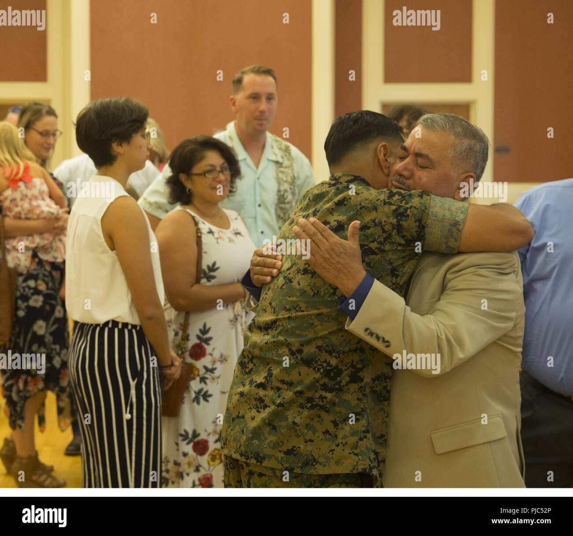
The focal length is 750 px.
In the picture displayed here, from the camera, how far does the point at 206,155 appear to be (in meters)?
2.81

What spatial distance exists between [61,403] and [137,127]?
186cm

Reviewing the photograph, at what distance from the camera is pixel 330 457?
1.43 m

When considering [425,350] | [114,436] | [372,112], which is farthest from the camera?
[114,436]

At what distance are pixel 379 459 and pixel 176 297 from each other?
1.35m

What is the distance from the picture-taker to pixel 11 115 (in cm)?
485

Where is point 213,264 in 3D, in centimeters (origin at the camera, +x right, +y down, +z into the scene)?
(-26, -1, 271)

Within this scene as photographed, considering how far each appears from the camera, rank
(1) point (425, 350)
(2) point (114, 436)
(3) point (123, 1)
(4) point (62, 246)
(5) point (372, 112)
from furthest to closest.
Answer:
(3) point (123, 1), (4) point (62, 246), (2) point (114, 436), (5) point (372, 112), (1) point (425, 350)

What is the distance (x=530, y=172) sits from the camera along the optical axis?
6676 millimetres

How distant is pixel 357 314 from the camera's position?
1.36 m

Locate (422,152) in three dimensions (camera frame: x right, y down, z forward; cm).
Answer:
(27, -23, 151)

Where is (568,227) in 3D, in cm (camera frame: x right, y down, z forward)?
(79, -11, 210)

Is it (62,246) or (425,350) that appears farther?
(62,246)

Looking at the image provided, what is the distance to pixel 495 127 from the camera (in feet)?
21.6

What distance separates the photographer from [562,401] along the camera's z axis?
2.16 metres

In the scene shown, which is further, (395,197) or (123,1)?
(123,1)

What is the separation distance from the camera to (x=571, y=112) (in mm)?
6656

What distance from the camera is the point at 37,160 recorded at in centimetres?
385

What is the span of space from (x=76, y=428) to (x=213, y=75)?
3.04 m

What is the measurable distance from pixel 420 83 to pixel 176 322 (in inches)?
178

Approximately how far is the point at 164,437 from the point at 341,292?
1559 millimetres

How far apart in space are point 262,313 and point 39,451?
9.98ft

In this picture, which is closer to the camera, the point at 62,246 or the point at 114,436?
the point at 114,436
